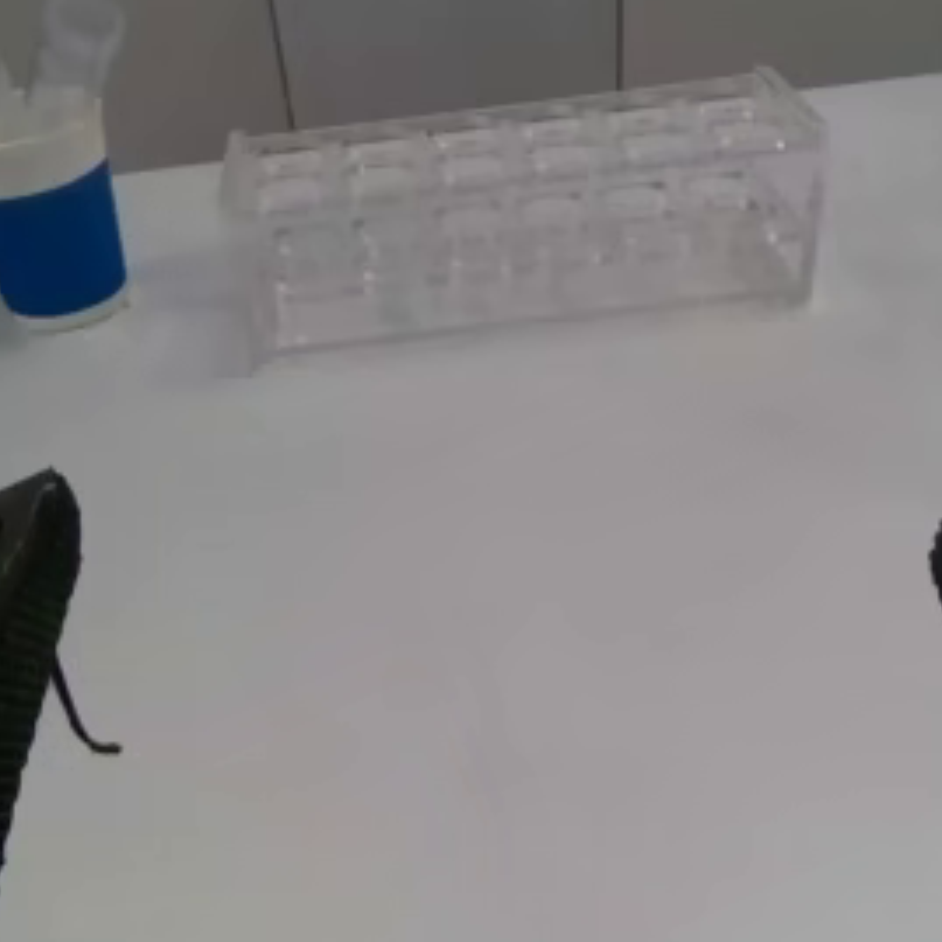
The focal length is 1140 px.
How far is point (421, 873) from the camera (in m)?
0.287
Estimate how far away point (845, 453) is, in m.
0.395
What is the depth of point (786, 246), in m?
0.464
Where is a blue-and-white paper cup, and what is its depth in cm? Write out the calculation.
Pixel: (26, 187)
Edges: (14, 140), (44, 327)
Span in pixels = sqrt((44 - 14)^2 + (327 - 140)^2) = 189 px
Physical span ≈ 8.4 cm
Depth = focal length * physical span / span in pixels = 1140 * 8.4 / 189 = 50.7 cm
